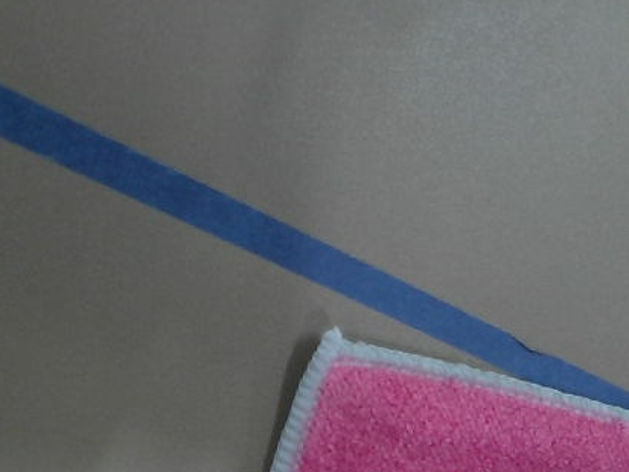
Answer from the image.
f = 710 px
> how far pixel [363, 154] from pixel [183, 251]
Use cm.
The distance is about 5.2 cm.
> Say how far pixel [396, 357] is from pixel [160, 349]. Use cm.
About 6.0 cm apart.
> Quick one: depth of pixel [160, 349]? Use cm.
Its depth is about 16.6 cm.
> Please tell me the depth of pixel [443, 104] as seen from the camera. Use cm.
19.1 cm from the camera.
